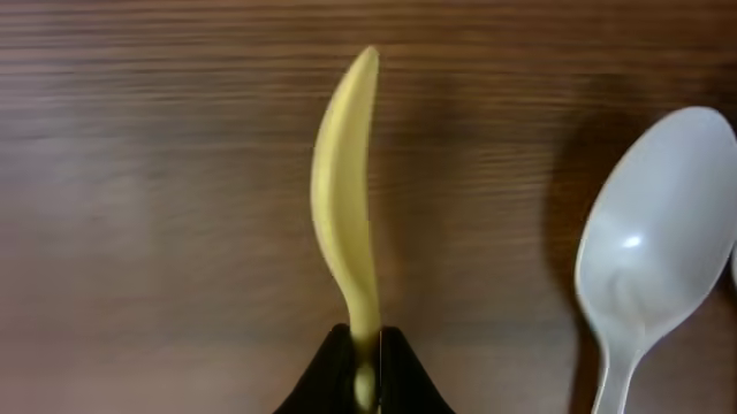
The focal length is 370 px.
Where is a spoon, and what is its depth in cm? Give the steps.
Location: (659, 237)
Endpoints: (586, 227), (710, 289)
Apparent size = √((710 - 586)² + (289 - 227)²) = 139 px
True size ≈ 4.0 cm
Depth = focal length × true size / apparent size = 370 × 4.0 / 139 = 10.6 cm
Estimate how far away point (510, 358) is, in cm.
11.6
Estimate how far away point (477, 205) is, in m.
0.113
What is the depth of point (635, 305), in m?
0.104
